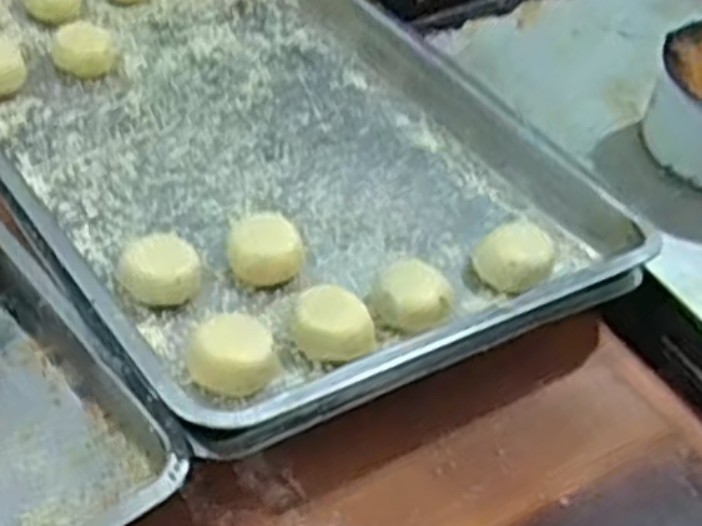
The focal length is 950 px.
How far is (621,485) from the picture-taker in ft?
2.080

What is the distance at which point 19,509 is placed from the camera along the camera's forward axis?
1.657ft

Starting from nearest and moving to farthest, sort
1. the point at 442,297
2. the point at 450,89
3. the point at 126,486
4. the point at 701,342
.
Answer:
the point at 126,486 < the point at 442,297 < the point at 701,342 < the point at 450,89

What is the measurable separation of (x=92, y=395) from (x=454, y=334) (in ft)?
0.750

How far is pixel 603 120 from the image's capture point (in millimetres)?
921

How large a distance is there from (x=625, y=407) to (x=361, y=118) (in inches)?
12.44

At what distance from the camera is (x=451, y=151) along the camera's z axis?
809mm

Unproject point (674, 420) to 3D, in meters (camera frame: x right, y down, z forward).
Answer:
(0.217, 0.110, 0.686)

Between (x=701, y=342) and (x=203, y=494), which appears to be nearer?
(x=203, y=494)

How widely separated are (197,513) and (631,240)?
1.215ft

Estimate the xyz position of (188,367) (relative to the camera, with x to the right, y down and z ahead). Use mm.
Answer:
(-100, 64, 573)

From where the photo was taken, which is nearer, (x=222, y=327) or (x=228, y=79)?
(x=222, y=327)

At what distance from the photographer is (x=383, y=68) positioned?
87.1cm

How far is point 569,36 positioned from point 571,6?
0.046 m

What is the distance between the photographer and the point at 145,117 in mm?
770

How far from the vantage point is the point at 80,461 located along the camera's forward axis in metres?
0.533

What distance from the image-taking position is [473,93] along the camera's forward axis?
32.07 inches

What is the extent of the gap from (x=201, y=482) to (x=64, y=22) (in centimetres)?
47.5

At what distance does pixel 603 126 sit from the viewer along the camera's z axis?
917 mm

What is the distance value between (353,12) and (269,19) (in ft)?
0.253

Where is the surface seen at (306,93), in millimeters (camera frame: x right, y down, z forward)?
(-42, -143, 839)

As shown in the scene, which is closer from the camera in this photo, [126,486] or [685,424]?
[126,486]

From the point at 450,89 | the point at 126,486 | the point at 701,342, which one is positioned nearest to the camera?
the point at 126,486
